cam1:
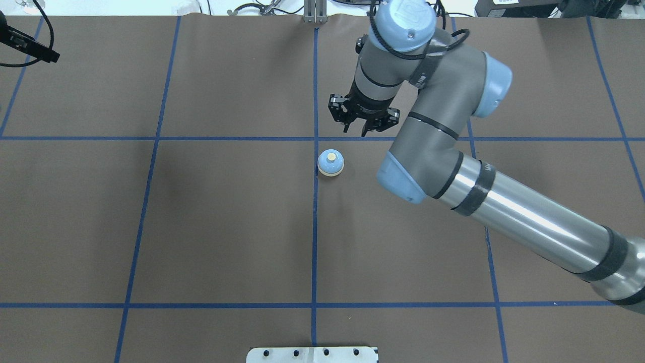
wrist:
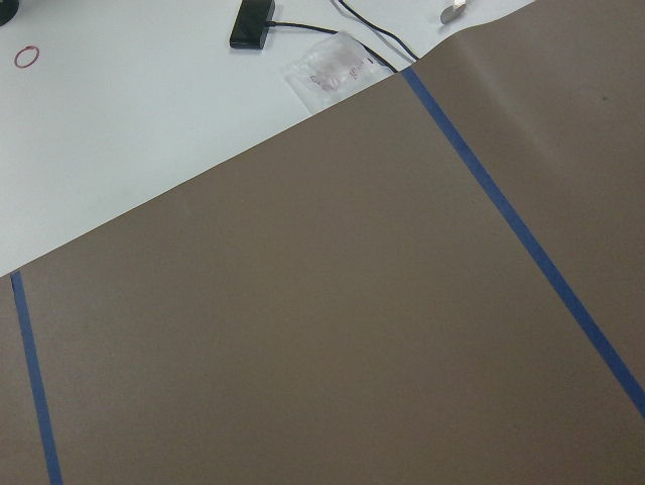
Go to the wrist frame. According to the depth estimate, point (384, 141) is 40.5 cm from the camera.
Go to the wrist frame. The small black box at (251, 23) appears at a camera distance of 58.6 cm.
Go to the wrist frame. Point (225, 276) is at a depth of 39.0 cm.
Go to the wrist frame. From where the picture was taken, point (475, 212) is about 36.9 cm away.
